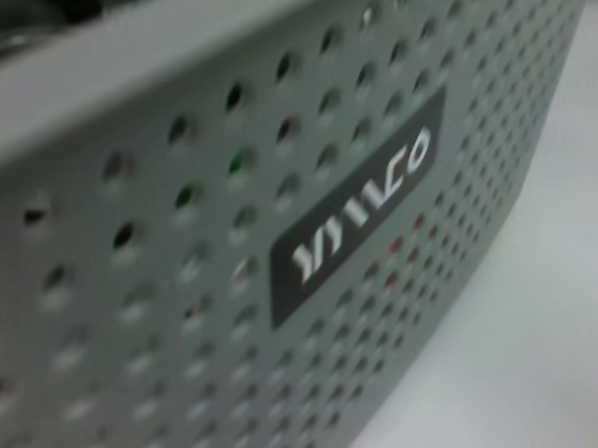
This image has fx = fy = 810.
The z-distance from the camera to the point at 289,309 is 0.145 m.
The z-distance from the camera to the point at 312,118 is 0.122 m.
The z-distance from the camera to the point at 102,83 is 0.076 m.
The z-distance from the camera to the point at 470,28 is 0.159 m.
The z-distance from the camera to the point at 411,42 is 0.138 m.
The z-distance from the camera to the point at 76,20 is 0.319 m.
